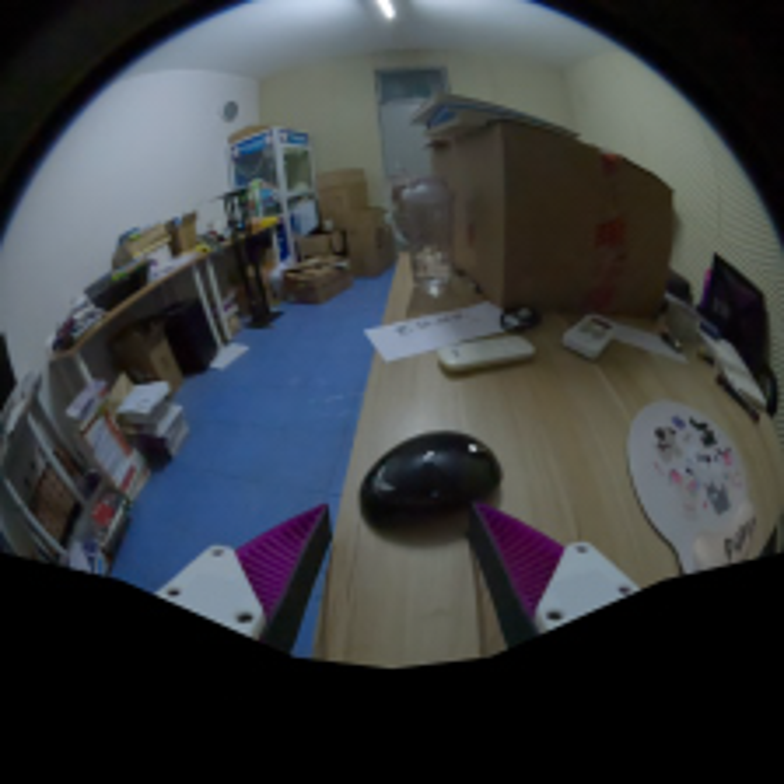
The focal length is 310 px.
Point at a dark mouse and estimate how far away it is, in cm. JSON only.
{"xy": [425, 474], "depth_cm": 20.1}
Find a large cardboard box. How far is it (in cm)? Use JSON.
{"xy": [544, 218], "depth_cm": 35.6}
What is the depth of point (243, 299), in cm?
242.9
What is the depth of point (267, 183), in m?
2.451
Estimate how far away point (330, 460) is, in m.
1.212
